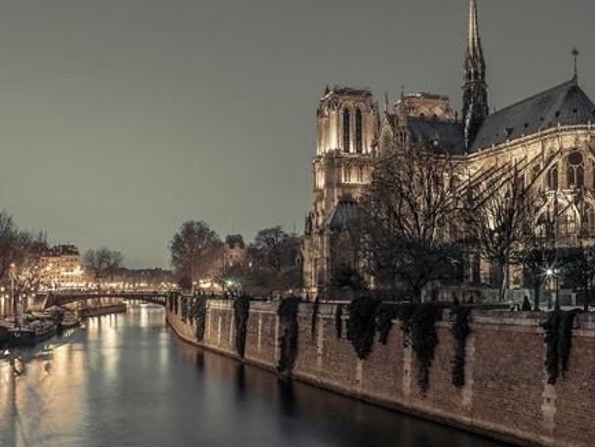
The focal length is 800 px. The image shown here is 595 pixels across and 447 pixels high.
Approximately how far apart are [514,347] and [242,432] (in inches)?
464

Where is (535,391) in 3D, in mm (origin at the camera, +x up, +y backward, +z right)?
(-5853, -28067, 8256)

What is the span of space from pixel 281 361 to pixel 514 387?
75.0 ft

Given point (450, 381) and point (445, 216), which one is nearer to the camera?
point (450, 381)

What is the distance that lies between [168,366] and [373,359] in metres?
23.3

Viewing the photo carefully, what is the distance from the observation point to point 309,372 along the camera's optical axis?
152ft

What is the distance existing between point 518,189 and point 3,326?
50.9 metres

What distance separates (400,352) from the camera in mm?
36931

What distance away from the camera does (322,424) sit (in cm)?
3448

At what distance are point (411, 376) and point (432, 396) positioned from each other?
1824mm

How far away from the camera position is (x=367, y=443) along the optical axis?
30.5m

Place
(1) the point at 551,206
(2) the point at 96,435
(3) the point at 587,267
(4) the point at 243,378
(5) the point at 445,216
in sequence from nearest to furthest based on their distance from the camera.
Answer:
(2) the point at 96,435, (3) the point at 587,267, (4) the point at 243,378, (5) the point at 445,216, (1) the point at 551,206

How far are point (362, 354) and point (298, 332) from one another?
9543mm

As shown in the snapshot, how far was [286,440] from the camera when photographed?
103ft

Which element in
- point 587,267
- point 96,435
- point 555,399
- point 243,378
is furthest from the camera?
point 243,378

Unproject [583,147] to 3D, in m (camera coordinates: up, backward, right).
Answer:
(7.24, -78.95, 27.52)

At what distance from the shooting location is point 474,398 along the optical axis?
3122 cm

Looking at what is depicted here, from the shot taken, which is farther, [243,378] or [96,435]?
[243,378]

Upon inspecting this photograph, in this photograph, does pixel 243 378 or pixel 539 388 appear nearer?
pixel 539 388

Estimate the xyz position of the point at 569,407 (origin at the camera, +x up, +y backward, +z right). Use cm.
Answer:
(-604, -2642, 888)

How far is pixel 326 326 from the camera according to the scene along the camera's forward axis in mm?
44919

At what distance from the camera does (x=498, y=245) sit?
51679mm

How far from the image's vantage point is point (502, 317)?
3002 cm
